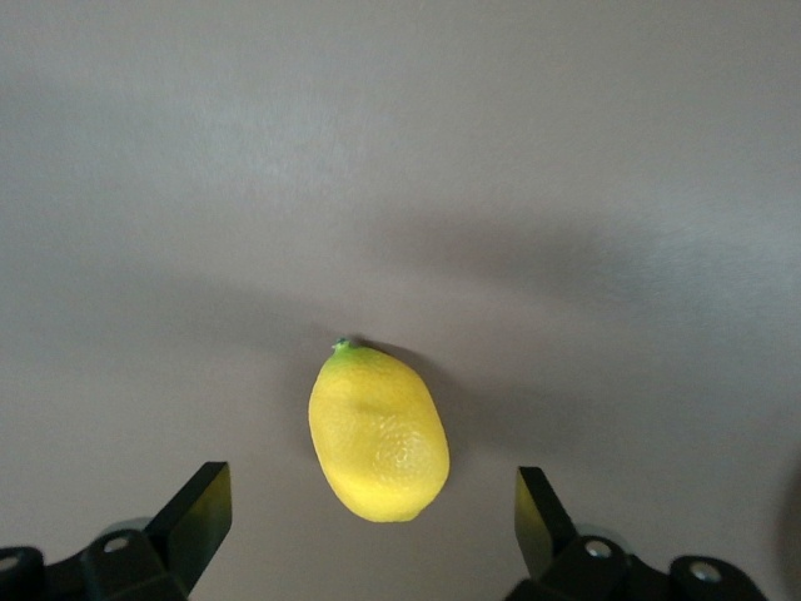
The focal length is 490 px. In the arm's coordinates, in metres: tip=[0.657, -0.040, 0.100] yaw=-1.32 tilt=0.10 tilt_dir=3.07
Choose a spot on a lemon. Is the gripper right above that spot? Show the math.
Lemon: pixel (378, 435)
Where the gripper would land: (384, 428)
Gap right in the image ≈ -0.003 m
Gap up in the image ≈ -0.003 m
Image right, in the arm's axes = (cos(yaw), sin(yaw)) = (cos(-1.32), sin(-1.32)) = (0.248, -0.969)
Image up, in the arm's axes = (-sin(yaw), cos(yaw)) = (0.969, 0.248)
Move = gap right · image right + gap up · image up = -0.003 · (0.248, -0.969) + (-0.003) · (0.969, 0.248) = (-0.004, 0.002) m
Target = tip + move = (0.657, -0.040) + (-0.004, 0.002) = (0.653, -0.038) m
Distance to move = √((-0.004)² + 0.002²) = 0.004 m
Lined up (within 0.02 m)? 0.004 < 0.02, so yes
